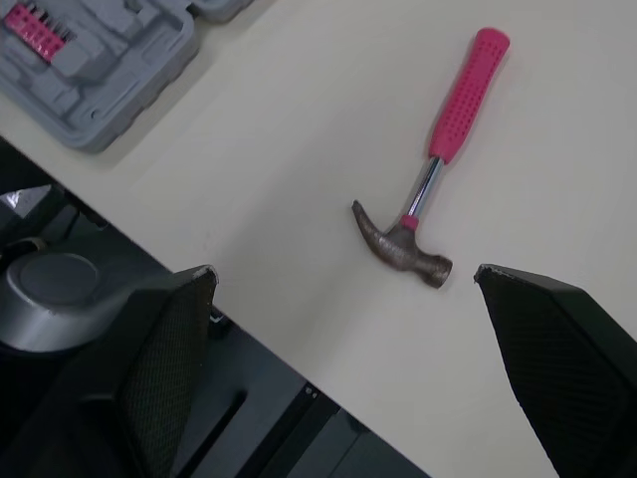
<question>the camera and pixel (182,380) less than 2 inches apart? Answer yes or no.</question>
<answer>No</answer>
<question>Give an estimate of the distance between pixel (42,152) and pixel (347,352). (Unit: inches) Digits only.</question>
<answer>9.5</answer>
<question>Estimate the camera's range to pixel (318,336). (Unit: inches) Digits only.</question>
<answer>9.6</answer>
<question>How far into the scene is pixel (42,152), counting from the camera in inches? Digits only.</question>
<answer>10.1</answer>
